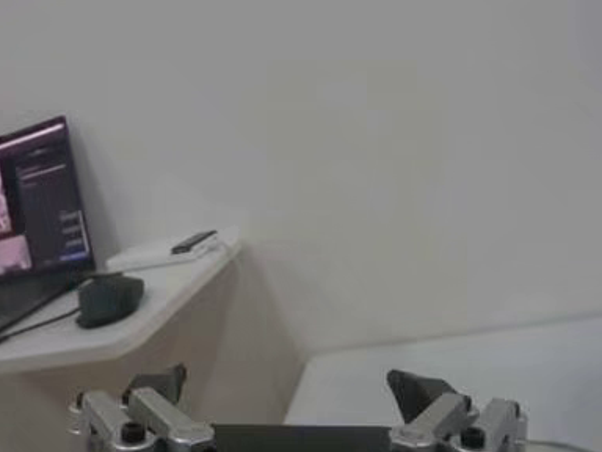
Find the real distance, not the image one, between the surface at <33, 60> and the surface at <55, 134>.

Roughly 11.8 cm in a straight line.

How far does the surface at <102, 190> sit from the surface at <24, 113>?

They're about 17.8 cm apart.

How far from the camera would you say the surface at <24, 113> is?

Depth: 81.2 cm.

